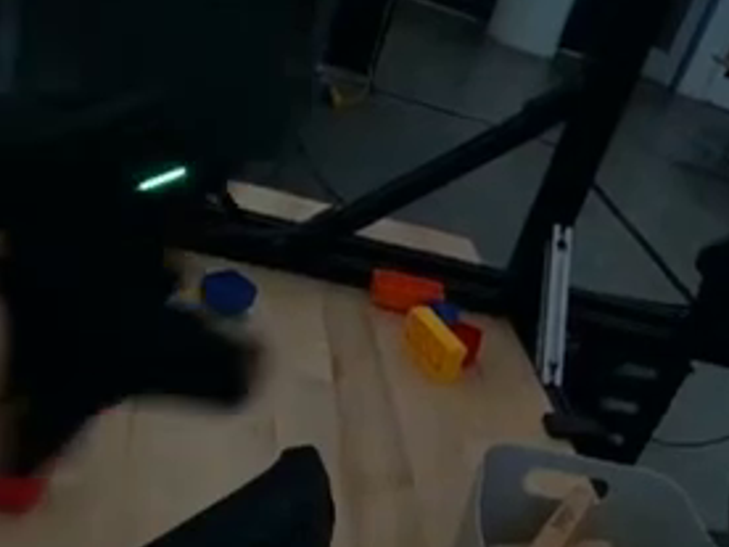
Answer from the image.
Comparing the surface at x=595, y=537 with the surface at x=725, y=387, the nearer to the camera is the surface at x=595, y=537.
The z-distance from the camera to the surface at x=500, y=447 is 48.5 cm.
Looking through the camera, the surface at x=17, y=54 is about 302.2 cm away.
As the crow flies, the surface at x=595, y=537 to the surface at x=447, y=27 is 516.1 cm.
